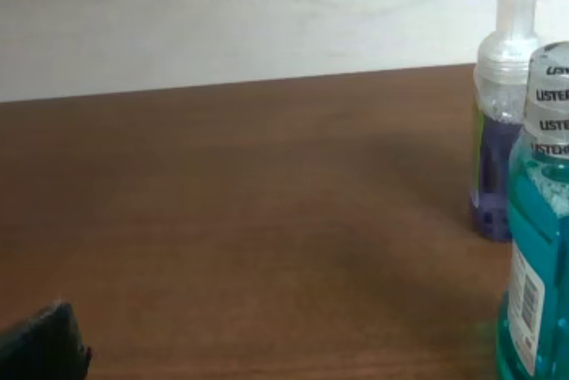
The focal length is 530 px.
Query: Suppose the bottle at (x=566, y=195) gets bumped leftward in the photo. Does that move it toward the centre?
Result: yes
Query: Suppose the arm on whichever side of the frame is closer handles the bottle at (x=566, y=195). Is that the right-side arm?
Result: yes
